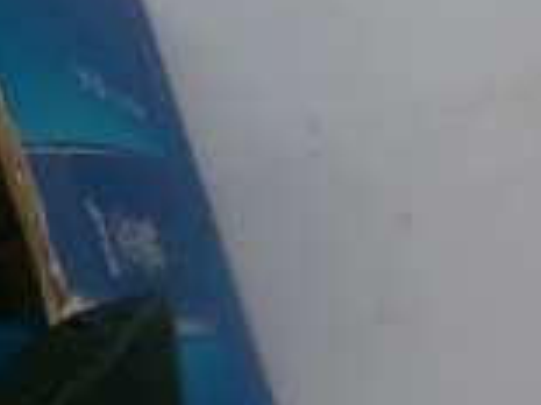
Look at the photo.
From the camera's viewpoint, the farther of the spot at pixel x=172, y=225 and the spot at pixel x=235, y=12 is the spot at pixel x=235, y=12.
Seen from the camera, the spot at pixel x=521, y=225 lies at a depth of 33.2 centimeters.
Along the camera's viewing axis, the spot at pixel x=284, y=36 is 36.2 centimeters out.
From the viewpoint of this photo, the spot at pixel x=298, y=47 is 36.0 centimeters away.
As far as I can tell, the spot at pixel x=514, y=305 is 32.9 centimeters from the camera.
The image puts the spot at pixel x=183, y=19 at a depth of 37.0 centimeters.
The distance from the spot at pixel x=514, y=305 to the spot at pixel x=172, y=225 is 15.4 centimeters.
